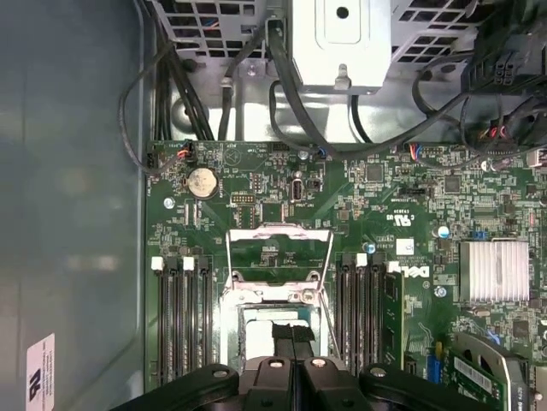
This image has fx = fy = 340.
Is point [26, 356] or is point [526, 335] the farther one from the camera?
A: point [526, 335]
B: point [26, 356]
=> A
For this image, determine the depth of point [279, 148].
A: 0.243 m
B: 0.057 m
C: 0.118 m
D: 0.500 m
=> A
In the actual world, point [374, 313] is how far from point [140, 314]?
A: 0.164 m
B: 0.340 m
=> A
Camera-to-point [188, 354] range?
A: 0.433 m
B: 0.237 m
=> B
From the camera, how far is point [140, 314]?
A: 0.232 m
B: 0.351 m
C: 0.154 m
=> A
